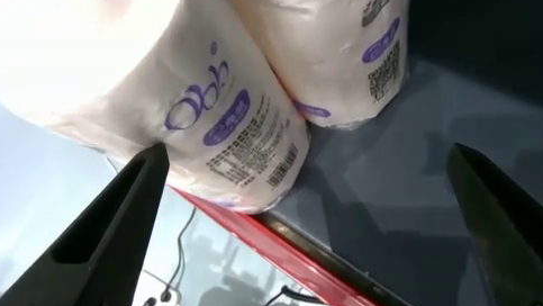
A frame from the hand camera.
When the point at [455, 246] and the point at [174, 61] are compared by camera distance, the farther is the point at [455, 246].
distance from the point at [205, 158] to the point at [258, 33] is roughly two inches
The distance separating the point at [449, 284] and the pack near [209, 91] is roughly seven inches.
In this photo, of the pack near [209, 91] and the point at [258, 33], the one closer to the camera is the pack near [209, 91].
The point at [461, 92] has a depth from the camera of nine inches.
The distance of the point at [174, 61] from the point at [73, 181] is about fifty-nine inches.
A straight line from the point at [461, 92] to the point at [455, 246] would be four inches long.
